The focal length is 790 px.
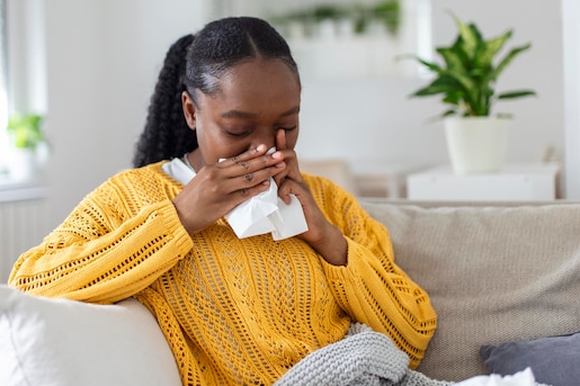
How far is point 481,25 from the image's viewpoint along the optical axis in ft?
12.5

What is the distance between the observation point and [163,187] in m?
1.41

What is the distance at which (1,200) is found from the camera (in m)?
3.73

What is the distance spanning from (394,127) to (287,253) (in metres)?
2.75

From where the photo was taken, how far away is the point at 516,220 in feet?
5.28

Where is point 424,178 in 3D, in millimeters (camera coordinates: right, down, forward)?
(408, -45, 2408)

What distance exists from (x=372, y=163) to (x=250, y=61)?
2832 millimetres

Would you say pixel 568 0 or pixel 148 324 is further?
pixel 568 0

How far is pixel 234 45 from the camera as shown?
1341 millimetres

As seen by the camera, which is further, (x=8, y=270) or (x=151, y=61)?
(x=151, y=61)

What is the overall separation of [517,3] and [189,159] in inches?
107

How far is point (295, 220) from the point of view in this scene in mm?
1360

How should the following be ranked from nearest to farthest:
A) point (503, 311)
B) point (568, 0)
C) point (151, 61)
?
point (503, 311) → point (568, 0) → point (151, 61)

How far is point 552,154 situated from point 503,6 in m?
0.76

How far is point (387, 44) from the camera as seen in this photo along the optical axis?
4.02 metres

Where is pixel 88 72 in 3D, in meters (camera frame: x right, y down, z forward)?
(-1.11, -0.66, 4.41)

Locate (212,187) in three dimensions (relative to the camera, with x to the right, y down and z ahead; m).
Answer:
(-0.12, -0.01, 1.28)

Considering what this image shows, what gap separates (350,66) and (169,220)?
2.95 metres

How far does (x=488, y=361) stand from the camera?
4.65ft

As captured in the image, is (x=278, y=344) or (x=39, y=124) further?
(x=39, y=124)

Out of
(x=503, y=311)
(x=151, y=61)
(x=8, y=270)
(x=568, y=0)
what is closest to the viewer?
(x=503, y=311)

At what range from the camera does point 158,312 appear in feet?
4.27

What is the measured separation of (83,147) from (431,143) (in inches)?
74.0
